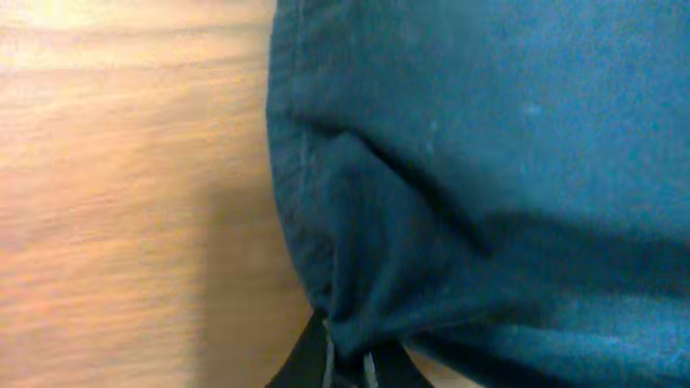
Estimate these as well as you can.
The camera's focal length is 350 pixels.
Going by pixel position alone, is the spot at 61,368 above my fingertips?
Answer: No.
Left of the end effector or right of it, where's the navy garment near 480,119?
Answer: Right for the navy garment near 480,119.
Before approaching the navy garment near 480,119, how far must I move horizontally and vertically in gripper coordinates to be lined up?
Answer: Move 4.9 centimeters right and 4.1 centimeters up.
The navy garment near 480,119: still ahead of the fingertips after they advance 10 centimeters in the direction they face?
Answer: No.
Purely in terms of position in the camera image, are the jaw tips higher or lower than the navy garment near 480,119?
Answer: The jaw tips are lower in the camera image.
